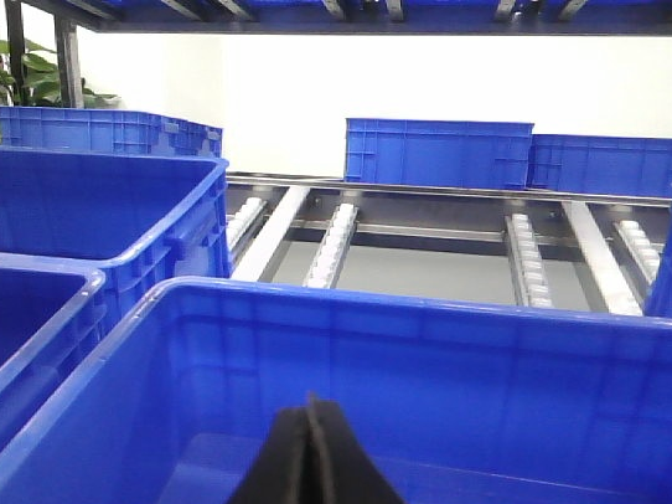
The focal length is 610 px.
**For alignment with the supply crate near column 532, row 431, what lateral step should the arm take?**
Seen from the wrist camera, the supply crate near column 532, row 431 is offset from the fingertips by 182 mm to the right.

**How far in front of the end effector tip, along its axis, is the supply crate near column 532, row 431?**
Projected onto the approach axis, the distance from the fingertips to the supply crate near column 532, row 431 comes to 320 mm.

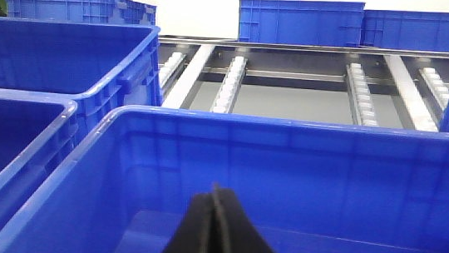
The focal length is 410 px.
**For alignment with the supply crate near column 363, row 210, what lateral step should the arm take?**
Seen from the wrist camera, the supply crate near column 363, row 210 is offset from the fingertips by 182 mm to the right.

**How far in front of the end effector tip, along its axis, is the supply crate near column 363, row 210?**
Projected onto the approach axis, the distance from the fingertips to the supply crate near column 363, row 210 comes to 320 mm.

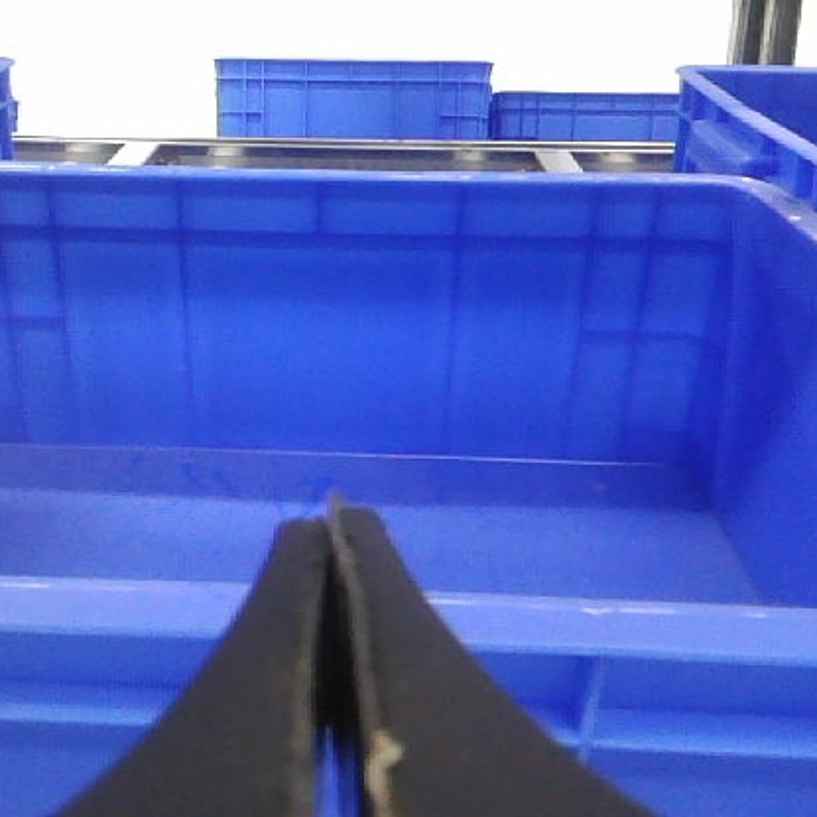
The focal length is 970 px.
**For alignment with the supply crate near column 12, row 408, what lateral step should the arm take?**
Seen from the wrist camera, the supply crate near column 12, row 408 is offset from the fingertips by 169 mm to the left.

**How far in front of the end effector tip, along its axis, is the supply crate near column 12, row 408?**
Projected onto the approach axis, the distance from the fingertips to the supply crate near column 12, row 408 comes to 380 mm.

